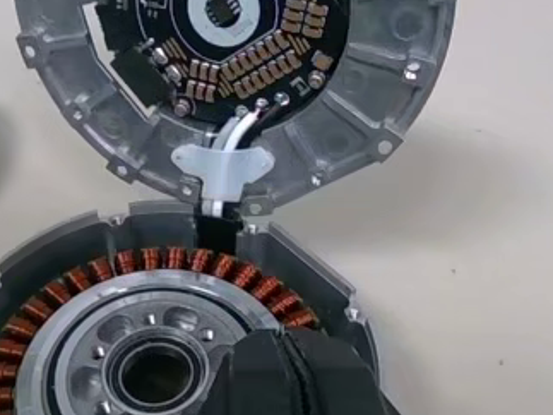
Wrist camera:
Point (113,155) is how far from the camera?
About 16 cm.
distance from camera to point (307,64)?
It's 15 cm away.
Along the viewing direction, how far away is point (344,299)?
I'd estimate 15 cm.
